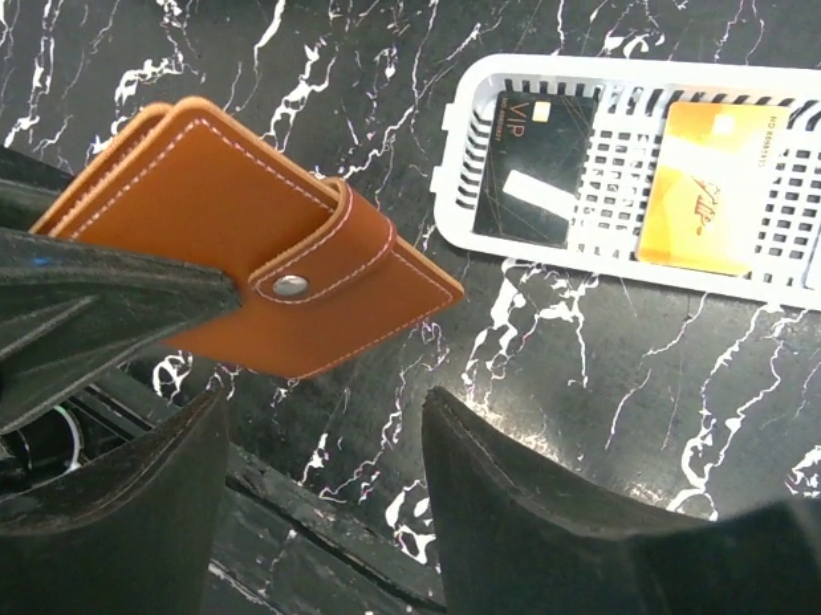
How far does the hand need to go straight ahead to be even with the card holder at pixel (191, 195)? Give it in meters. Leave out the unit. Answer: 0.022
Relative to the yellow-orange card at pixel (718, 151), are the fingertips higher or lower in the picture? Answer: lower
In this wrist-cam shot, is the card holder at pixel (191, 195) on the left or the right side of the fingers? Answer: left
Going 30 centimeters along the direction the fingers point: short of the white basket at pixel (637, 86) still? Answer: nope
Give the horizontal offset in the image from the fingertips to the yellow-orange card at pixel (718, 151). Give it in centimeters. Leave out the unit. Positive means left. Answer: -20.7
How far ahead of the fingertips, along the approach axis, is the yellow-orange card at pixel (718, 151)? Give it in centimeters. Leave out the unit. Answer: 17.7
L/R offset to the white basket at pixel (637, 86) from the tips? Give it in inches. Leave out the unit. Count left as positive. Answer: -6.5
